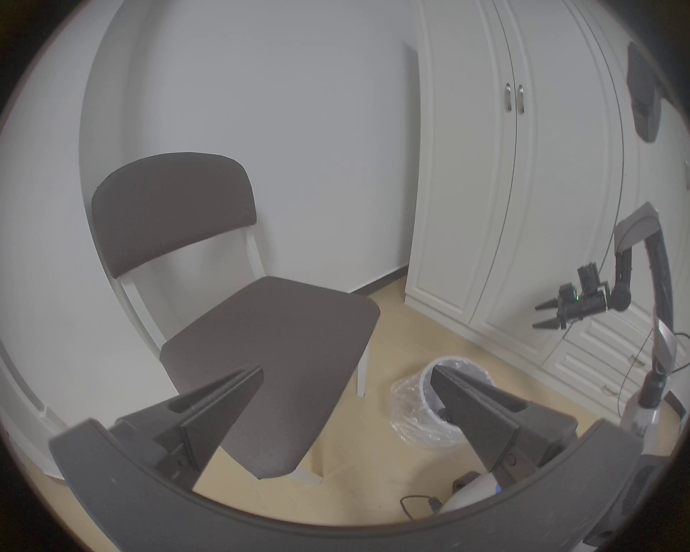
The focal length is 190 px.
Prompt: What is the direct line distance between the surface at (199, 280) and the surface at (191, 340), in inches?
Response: 12.7 inches

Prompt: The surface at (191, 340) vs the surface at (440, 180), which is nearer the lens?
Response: the surface at (191, 340)

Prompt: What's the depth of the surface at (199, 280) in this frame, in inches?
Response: 21.2 inches

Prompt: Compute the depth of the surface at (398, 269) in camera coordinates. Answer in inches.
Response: 52.0 inches

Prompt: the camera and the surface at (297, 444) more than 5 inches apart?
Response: yes

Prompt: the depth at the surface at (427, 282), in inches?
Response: 35.9 inches

